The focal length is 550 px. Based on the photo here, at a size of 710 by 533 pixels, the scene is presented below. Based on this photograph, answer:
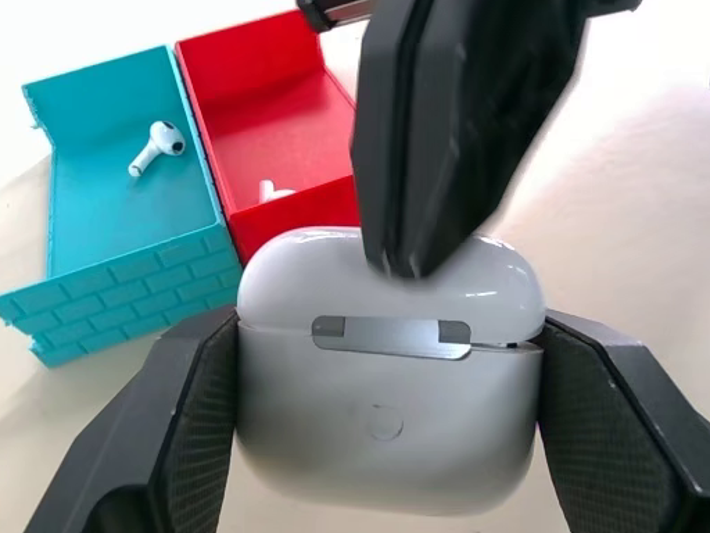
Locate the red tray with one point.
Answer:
(257,99)

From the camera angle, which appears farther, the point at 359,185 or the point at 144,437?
the point at 359,185

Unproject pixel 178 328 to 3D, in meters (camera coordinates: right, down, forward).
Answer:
(-0.028, 0.010, 0.086)

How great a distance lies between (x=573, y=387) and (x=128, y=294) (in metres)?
0.206

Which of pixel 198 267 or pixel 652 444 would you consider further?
pixel 198 267

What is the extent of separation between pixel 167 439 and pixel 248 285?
3.5 cm

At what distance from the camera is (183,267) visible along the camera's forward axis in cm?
23.8

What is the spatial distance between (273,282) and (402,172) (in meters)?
0.027

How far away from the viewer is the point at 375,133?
0.083m

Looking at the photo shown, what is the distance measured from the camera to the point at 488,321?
0.085m

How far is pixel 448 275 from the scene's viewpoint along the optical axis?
8.6 cm

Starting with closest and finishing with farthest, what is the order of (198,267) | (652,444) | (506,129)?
1. (652,444)
2. (506,129)
3. (198,267)

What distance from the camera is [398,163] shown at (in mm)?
82

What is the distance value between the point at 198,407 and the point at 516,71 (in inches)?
2.61

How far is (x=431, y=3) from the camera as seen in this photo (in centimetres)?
8.3

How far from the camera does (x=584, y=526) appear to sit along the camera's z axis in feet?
0.248

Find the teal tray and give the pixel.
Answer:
(100, 251)

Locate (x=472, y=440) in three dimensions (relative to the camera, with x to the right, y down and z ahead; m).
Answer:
(0.018, 0.027, 0.084)

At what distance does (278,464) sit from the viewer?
88 millimetres
